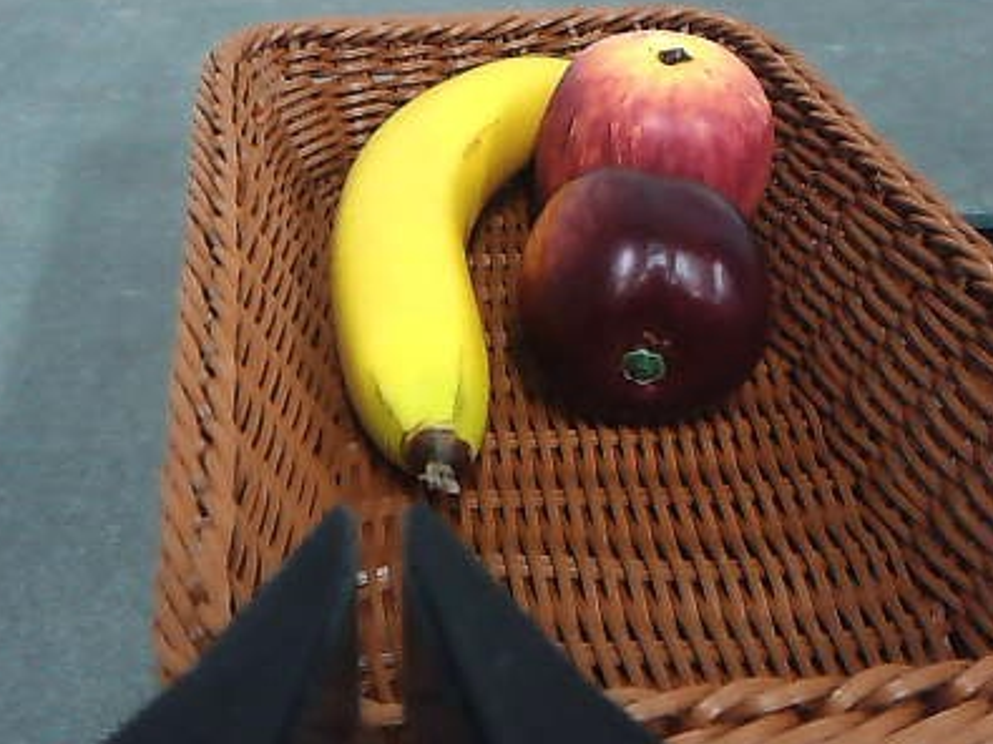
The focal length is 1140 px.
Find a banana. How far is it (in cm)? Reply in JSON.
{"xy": [421, 182], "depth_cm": 32.9}
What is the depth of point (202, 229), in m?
0.289
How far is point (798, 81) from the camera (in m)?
0.363
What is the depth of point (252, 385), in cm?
25.4
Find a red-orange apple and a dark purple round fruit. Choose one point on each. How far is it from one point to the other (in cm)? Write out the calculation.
Red-orange apple: at (659, 101), depth ≈ 32.3 cm
Dark purple round fruit: at (644, 282), depth ≈ 27.6 cm
Gap in the image plane ≈ 5.3 cm
Depth gap = 32.3 − 27.6 = 4.7 cm
Distance = √(gap in the image plane² + depth gap²) = √(5.3² + 4.7²) = 7.1 cm
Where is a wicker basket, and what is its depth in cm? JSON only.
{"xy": [878, 576], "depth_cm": 26.0}
